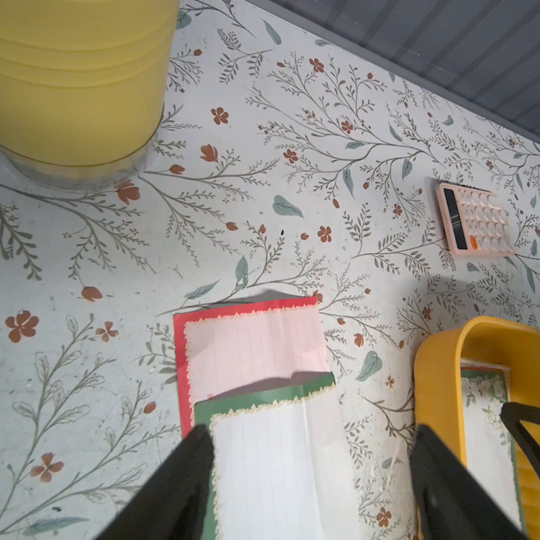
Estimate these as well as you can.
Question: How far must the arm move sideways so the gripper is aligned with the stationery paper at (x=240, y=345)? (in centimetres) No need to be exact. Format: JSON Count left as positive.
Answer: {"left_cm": 5}

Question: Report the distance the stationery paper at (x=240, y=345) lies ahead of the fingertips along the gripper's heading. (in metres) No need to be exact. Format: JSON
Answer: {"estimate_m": 0.13}

